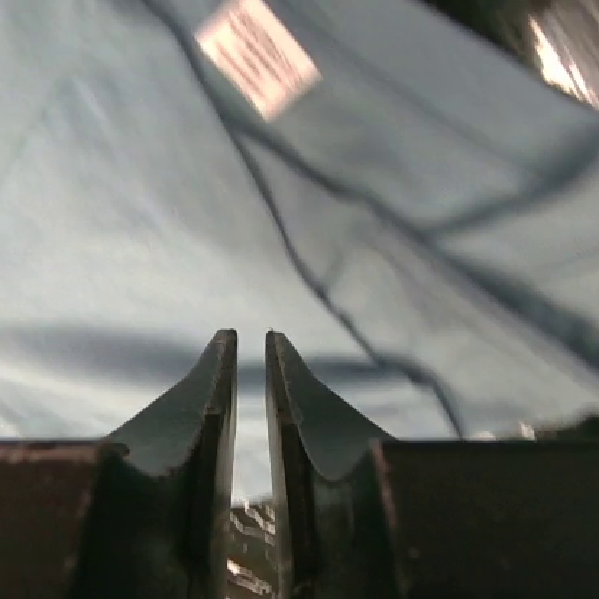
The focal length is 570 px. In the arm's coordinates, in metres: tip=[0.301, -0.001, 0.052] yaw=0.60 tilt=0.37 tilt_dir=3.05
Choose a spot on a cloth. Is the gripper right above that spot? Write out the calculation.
Cloth: at (42, 191)
Going straight down, the gripper lands at: (291, 247)
Gap right in the image ≈ -0.088 m
Gap up in the image ≈ 0.009 m
Image right, in the arm's axes = (cos(yaw), sin(yaw)) = (cos(0.60), sin(0.60)) = (0.825, 0.565)
Image up, in the arm's axes = (-sin(yaw), cos(yaw)) = (-0.565, 0.825)
Move = gap right × image right + gap up × image up = -0.088 × (0.825, 0.565) + 0.009 × (-0.565, 0.825) = (-0.078, -0.042) m
Goal = tip + move = (0.301, -0.001) + (-0.078, -0.042) = (0.223, -0.043) m
Length of the move = √((-0.078)² + (-0.042)²) = 0.089 m
Lined up (within 0.02 m)? 0.089 ≥ 0.02, so no
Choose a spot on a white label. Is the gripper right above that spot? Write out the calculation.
White label: at (245, 39)
Going straight down, the gripper lands at: (291, 247)
Gap right in the image ≈ -0.014 m
Gap up in the image ≈ 0.065 m
Image right, in the arm's axes = (cos(yaw), sin(yaw)) = (cos(0.60), sin(0.60)) = (0.825, 0.565)
Image up, in the arm's axes = (-sin(yaw), cos(yaw)) = (-0.565, 0.825)
Move = gap right × image right + gap up × image up = -0.014 × (0.825, 0.565) + 0.065 × (-0.565, 0.825) = (-0.048, 0.046) m
Goal = tip + move = (0.301, -0.001) + (-0.048, 0.046) = (0.253, 0.045) m
Length of the move = √((-0.048)² + 0.046²) = 0.066 m
Lined up (within 0.02 m)? 0.066 ≥ 0.02, so no
